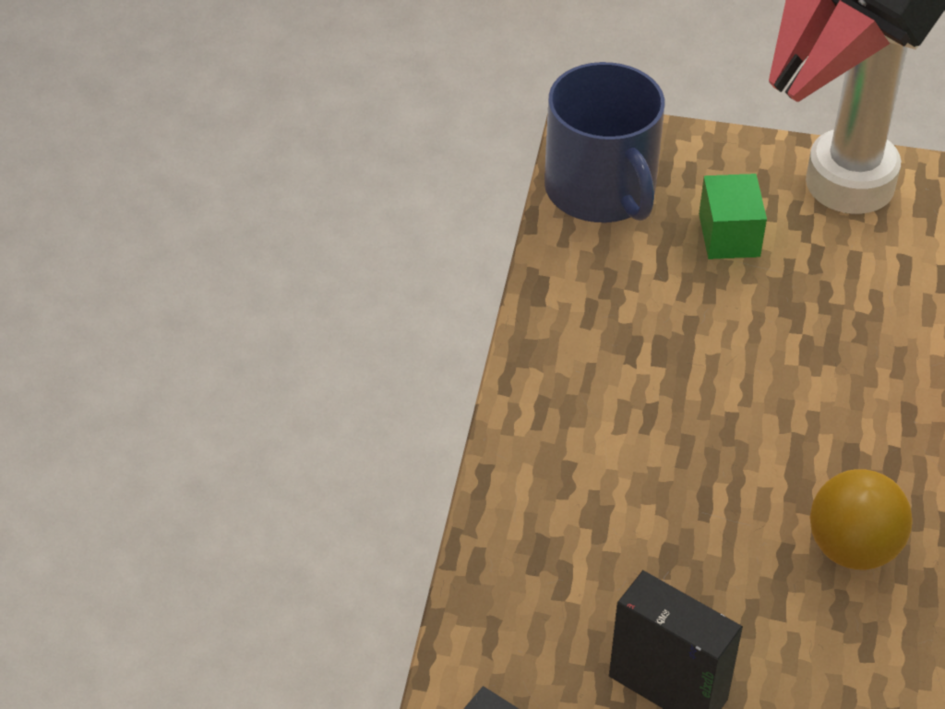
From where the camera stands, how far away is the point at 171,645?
83.96 inches

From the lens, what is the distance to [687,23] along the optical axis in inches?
112.29

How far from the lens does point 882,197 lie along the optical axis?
151.4 centimetres

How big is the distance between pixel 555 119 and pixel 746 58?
139.6cm

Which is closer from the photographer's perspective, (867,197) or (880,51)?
(880,51)

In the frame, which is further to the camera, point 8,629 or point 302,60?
point 302,60

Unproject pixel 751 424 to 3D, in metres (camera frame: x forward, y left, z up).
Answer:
(1.383, -0.200, -0.050)

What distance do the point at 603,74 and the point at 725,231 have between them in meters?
0.162

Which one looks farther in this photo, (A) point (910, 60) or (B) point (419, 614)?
(A) point (910, 60)

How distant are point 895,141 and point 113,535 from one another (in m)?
1.211

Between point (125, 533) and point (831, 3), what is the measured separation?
134.5 cm

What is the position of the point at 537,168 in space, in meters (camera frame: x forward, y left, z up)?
(1.557, -0.052, 0.150)

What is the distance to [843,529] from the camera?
4.126 ft

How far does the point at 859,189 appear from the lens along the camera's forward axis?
1.500m

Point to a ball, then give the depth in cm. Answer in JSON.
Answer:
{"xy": [861, 519], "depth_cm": 125.3}

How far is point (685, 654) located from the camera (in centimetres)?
116.9

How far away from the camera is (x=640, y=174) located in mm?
1449

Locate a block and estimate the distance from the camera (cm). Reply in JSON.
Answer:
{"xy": [732, 216], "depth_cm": 146.4}

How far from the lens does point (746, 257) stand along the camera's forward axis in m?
1.492
